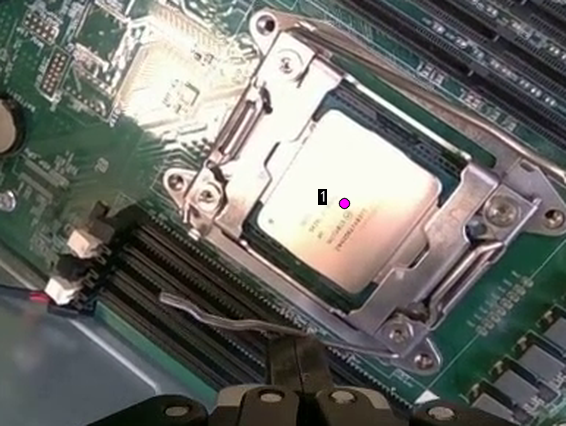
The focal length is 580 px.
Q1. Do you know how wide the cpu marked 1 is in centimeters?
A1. Approximately 3.7 centimetres

